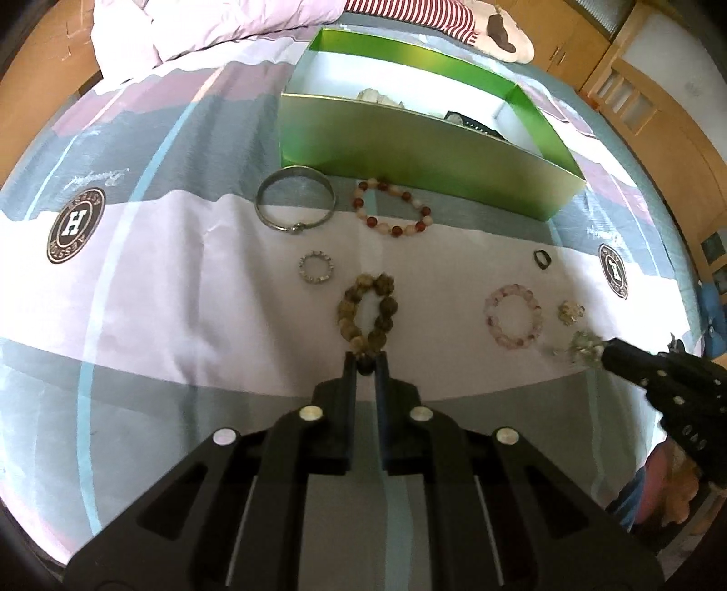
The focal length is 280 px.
What distance is the green box at 423,150 from the camera at? A rough figure will do. -> 0.19 meters
what depth is the spot at 475,181 at
A rough figure will do. -> 0.21 meters
Length of the straight line joining the spot at 359,458 and the green box at 423,150? A rough figure will do. -> 0.21 meters
